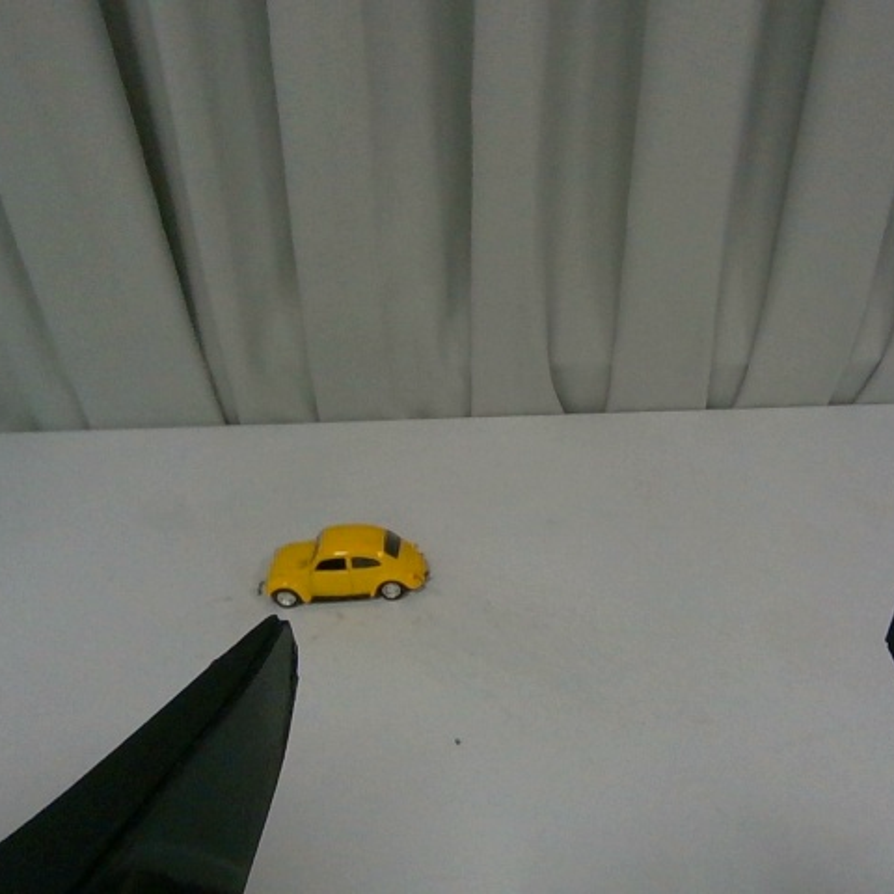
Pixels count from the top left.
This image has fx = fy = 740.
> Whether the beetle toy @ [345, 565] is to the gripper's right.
No.
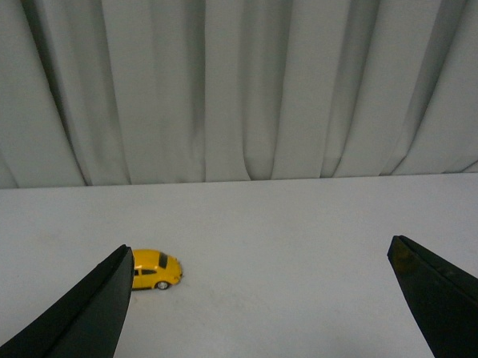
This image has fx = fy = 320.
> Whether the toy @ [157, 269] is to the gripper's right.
No.
